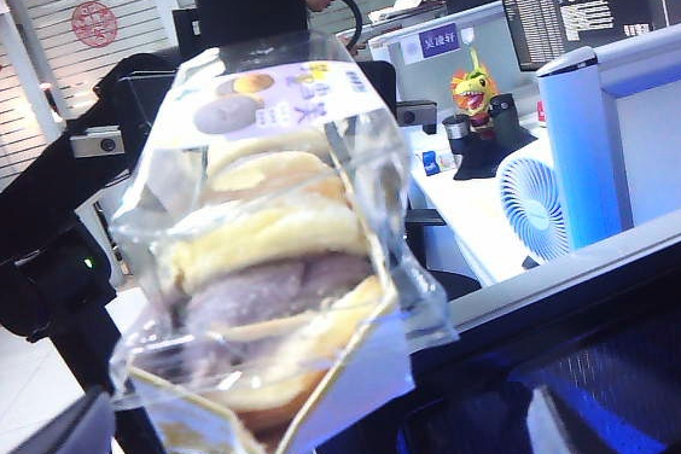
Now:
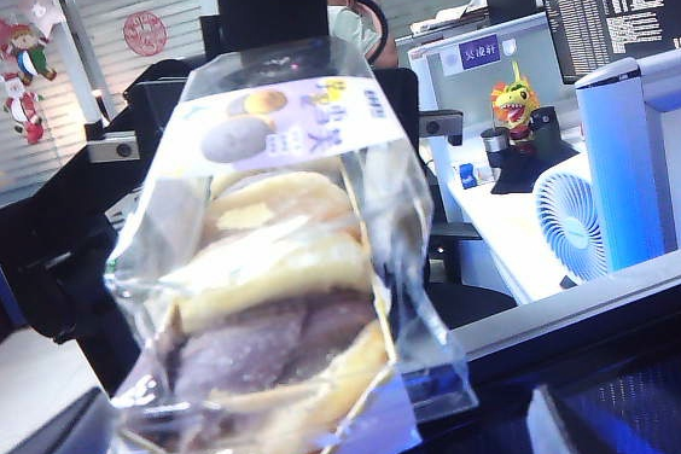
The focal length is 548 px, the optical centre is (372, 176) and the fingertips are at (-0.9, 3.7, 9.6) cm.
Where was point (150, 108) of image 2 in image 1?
[135, 102]
